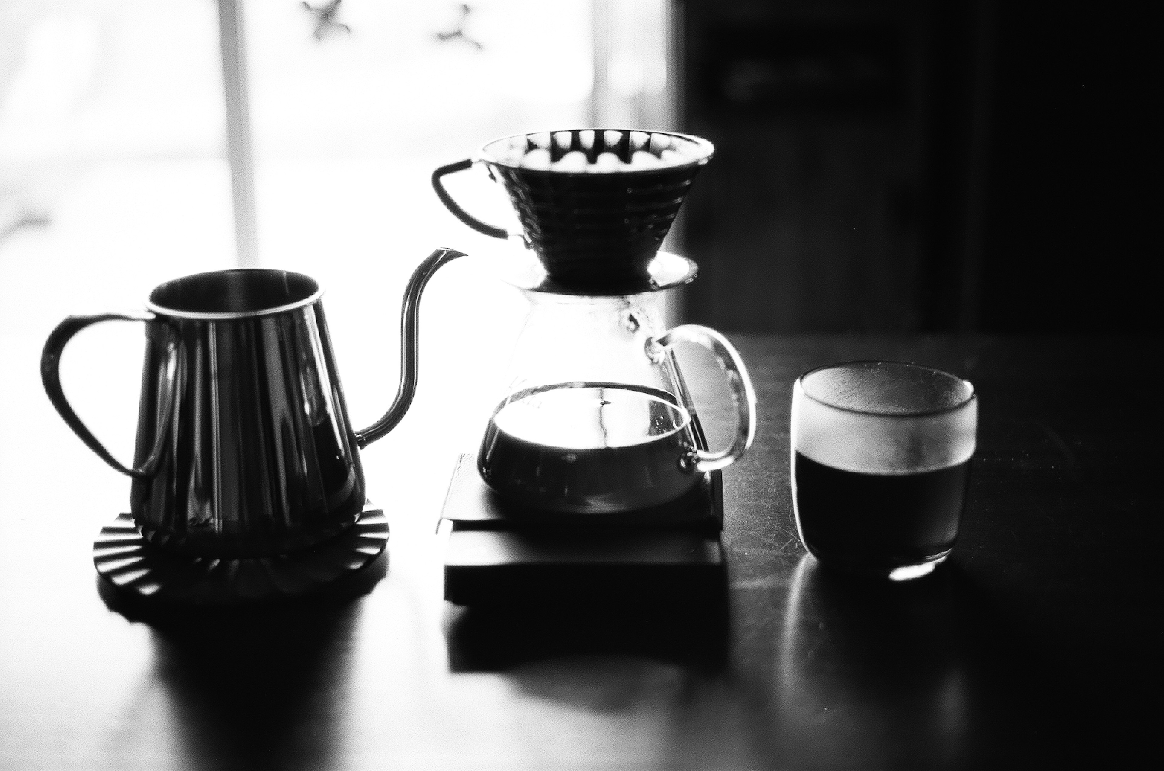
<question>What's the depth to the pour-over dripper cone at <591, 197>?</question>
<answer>around 79.6cm</answer>
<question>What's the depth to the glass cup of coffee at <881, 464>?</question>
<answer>around 82.2cm</answer>
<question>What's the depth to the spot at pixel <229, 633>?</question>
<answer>around 80.4cm</answer>
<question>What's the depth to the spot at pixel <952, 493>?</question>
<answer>around 82.3cm</answer>
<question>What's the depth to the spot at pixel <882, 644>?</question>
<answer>around 79.4cm</answer>
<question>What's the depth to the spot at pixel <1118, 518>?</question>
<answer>around 90.3cm</answer>
